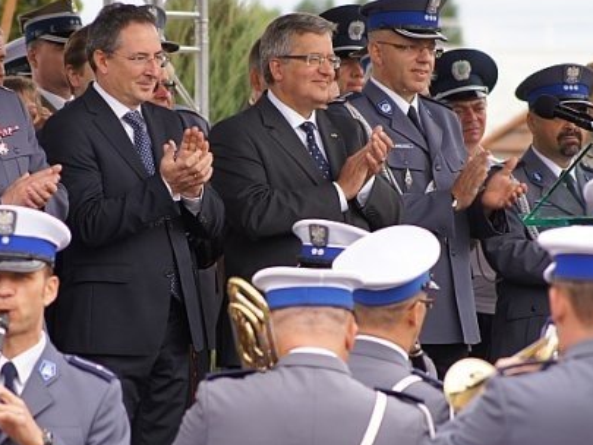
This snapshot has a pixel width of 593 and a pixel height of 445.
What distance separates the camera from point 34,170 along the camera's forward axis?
14.9 m

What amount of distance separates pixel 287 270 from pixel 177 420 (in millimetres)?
5516

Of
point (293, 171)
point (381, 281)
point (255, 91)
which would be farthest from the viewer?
point (255, 91)

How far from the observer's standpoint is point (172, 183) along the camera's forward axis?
14615 millimetres

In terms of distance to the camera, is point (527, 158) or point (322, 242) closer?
point (322, 242)

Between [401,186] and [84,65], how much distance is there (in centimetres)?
229

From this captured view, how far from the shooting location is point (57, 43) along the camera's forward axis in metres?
20.0

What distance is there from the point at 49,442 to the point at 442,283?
6.65 m

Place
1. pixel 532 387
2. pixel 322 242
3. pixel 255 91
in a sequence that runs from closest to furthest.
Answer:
pixel 532 387 < pixel 322 242 < pixel 255 91

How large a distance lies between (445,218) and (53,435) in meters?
6.28

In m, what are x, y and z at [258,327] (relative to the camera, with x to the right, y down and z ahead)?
(-0.12, 0.33, 11.95)

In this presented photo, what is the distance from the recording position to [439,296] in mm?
16411

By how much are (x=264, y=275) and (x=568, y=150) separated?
7.70m

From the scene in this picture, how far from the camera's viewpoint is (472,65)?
816 inches

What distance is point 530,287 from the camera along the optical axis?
1698 cm

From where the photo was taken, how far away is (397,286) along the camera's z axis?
35.3ft

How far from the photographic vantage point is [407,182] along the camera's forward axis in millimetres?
16725

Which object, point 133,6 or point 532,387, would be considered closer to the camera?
point 532,387

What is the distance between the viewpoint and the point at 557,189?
48.8 ft

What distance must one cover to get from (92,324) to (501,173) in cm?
217

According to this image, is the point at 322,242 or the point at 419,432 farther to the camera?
the point at 322,242

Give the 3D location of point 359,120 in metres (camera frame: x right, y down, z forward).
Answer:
(0.28, -0.45, 16.55)

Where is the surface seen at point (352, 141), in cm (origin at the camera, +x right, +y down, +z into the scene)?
(24, -35, 1625)
